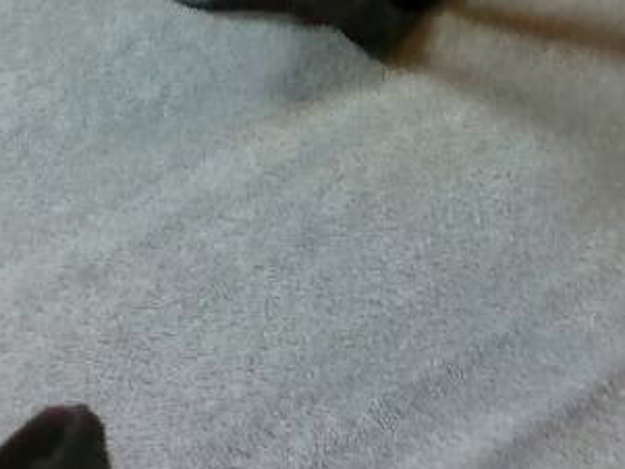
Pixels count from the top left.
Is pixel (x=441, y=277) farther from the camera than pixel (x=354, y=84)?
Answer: no
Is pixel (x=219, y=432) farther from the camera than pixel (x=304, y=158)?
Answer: no
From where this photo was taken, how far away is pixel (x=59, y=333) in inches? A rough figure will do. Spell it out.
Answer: eighteen inches
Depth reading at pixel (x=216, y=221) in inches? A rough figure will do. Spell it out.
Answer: twenty inches
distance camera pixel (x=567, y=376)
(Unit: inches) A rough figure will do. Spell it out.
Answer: eighteen inches
